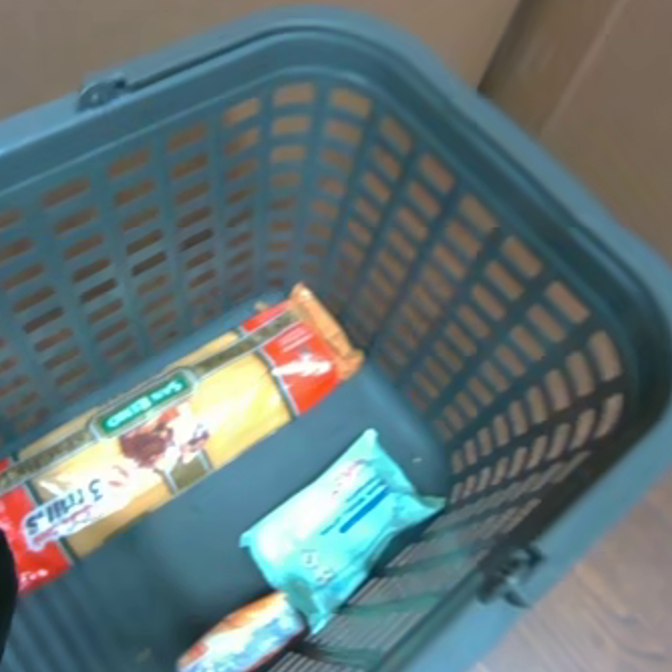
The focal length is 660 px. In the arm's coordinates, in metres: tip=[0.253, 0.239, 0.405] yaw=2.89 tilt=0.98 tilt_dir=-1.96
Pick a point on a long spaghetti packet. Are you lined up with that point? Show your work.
Long spaghetti packet: at (127, 455)
Spot straight below the gripper: (232, 663)
Gap right in the picture ≈ -0.081 m
Gap up in the picture ≈ 0.128 m
Picture right, in the arm's axes = (cos(yaw), sin(yaw)) = (cos(2.89), sin(2.89)) = (-0.969, 0.249)
Picture up, in the arm's axes = (-sin(yaw), cos(yaw)) = (-0.249, -0.969)
Move = gap right * picture right + gap up * picture up = -0.081 * (-0.969, 0.249) + 0.128 * (-0.249, -0.969) = (0.047, -0.144) m
Target = tip + move = (0.253, 0.239) + (0.047, -0.144) = (0.300, 0.095) m
Length of the move = sqrt(0.047^2 + (-0.144)^2) = 0.151 m
Lined up (within 0.02 m)? 0.151 >= 0.02, so no
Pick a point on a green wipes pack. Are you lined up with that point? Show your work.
Green wipes pack: at (318, 542)
Spot straight below the gripper: (232, 663)
Gap right in the picture ≈ 0.053 m
Gap up in the picture ≈ 0.078 m
Picture right, in the arm's axes = (cos(yaw), sin(yaw)) = (cos(2.89), sin(2.89)) = (-0.969, 0.249)
Picture up, in the arm's axes = (-sin(yaw), cos(yaw)) = (-0.249, -0.969)
Move = gap right * picture right + gap up * picture up = 0.053 * (-0.969, 0.249) + 0.078 * (-0.249, -0.969) = (-0.071, -0.062) m
Target = tip + move = (0.253, 0.239) + (-0.071, -0.062) = (0.182, 0.177) m
Length of the move = sqrt((-0.071)^2 + (-0.062)^2) = 0.094 m
Lined up (within 0.02 m)? 0.094 >= 0.02, so no
